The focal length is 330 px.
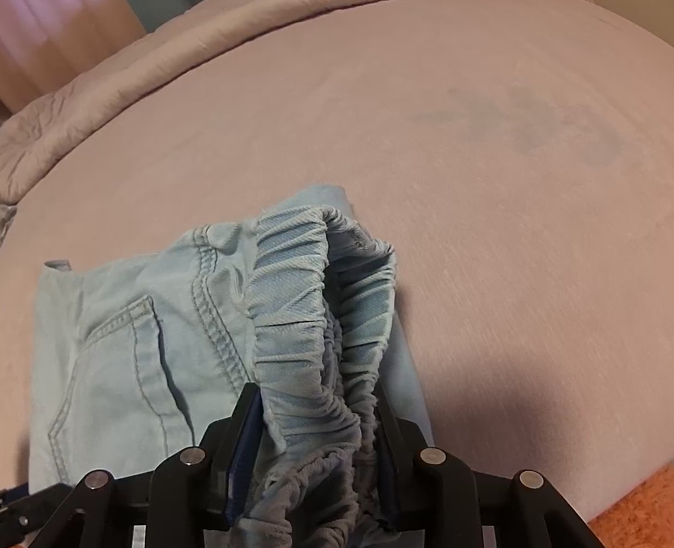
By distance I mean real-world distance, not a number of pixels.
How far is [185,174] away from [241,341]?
21.0cm

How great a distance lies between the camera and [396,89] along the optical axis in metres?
0.253

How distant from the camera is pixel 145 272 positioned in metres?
0.148

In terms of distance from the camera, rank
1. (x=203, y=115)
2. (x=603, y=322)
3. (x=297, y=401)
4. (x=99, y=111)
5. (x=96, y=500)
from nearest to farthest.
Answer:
(x=96, y=500) → (x=297, y=401) → (x=603, y=322) → (x=203, y=115) → (x=99, y=111)

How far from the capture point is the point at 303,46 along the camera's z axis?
394 mm

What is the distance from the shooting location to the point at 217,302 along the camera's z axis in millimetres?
132

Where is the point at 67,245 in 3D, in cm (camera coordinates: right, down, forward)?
(-30.7, -4.4, 29.7)

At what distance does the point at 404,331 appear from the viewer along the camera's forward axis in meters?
0.134

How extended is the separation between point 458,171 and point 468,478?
0.527 feet

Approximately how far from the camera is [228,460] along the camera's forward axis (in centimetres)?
6.9

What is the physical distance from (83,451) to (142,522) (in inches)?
4.75

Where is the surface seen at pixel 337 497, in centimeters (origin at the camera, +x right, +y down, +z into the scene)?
(0.1, 6.4, 8.2)

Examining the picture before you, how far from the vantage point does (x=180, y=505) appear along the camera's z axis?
0.168 ft

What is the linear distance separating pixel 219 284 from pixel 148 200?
0.649 feet

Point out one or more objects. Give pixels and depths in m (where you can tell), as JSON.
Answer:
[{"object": "pants", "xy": [115, 339], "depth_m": 0.140}, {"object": "folded duvet", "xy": [267, 7]}, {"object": "bunched waistband", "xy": [316, 328], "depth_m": 0.094}]

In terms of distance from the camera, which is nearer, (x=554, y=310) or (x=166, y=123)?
(x=554, y=310)

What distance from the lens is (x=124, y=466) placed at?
0.117 metres

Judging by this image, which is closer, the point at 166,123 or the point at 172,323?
the point at 172,323
